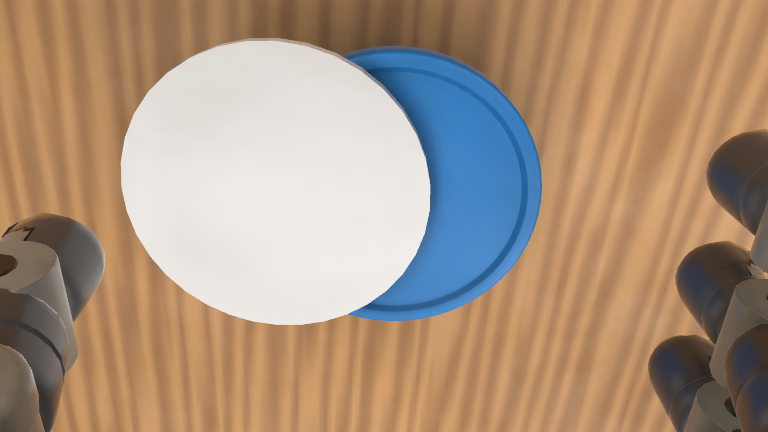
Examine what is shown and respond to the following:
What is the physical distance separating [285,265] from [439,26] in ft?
0.368

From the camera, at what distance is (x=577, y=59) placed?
0.798ft

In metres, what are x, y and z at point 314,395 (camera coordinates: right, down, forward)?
(-0.037, 0.097, 0.323)

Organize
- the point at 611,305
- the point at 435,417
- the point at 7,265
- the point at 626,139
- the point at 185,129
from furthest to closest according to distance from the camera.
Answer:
the point at 435,417, the point at 611,305, the point at 626,139, the point at 185,129, the point at 7,265

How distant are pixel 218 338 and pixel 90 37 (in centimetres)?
15.4

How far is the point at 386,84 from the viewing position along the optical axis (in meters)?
0.196

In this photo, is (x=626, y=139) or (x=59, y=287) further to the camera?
(x=626, y=139)

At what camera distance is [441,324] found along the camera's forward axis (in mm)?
301

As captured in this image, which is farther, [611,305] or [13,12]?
[611,305]

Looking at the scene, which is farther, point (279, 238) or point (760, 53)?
point (760, 53)

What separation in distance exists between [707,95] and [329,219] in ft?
0.548

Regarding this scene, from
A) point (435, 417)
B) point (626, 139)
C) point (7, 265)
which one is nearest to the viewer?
point (7, 265)

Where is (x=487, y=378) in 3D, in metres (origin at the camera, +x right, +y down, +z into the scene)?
(0.055, 0.086, 0.316)

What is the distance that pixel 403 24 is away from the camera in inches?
9.39

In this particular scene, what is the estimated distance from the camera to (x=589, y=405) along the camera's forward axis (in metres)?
0.323

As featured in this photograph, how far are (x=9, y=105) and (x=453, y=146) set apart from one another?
192mm

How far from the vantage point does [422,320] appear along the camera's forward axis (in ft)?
0.986

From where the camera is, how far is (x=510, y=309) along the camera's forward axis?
29.7 cm

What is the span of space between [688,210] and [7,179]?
1.012ft

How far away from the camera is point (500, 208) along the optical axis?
214 millimetres

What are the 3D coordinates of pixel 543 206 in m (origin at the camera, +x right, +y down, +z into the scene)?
(0.072, -0.004, 0.272)

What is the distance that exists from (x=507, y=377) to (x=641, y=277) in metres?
0.085

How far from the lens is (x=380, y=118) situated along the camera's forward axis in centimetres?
19.1
